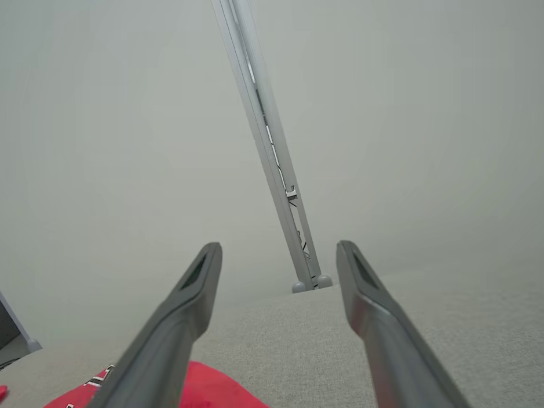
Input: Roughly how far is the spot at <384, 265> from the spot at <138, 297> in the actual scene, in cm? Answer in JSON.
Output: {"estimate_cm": 67.9}
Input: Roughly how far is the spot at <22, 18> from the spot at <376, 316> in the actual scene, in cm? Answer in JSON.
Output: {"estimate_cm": 96.2}
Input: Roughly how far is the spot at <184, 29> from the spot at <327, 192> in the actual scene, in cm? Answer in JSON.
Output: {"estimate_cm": 48.3}
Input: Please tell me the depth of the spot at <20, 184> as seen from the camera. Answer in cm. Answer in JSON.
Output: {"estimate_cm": 76.7}
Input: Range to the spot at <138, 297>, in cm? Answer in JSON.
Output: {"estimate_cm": 82.1}
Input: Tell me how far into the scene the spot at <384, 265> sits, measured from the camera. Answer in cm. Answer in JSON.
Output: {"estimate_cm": 70.9}
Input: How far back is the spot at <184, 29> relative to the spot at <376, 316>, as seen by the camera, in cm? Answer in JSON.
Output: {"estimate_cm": 54.4}
